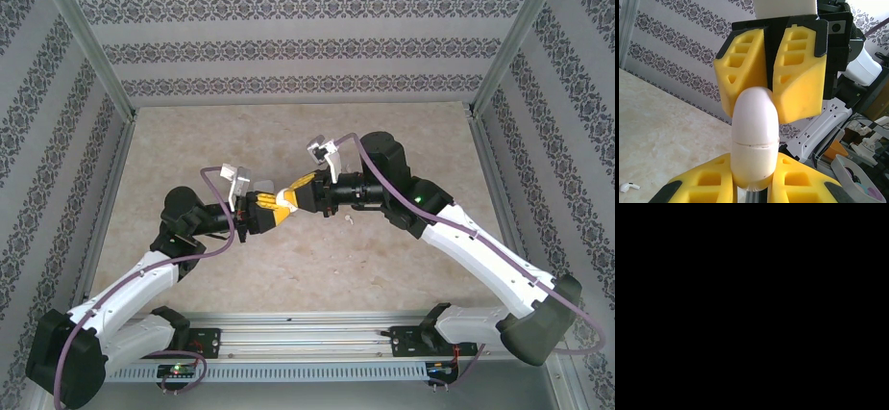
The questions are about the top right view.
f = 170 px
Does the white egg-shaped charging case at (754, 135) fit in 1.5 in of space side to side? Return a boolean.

true

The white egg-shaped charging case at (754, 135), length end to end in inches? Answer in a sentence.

I make the white egg-shaped charging case at (754, 135) about 1.7 in.

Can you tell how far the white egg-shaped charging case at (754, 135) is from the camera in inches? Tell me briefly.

2.5 in.

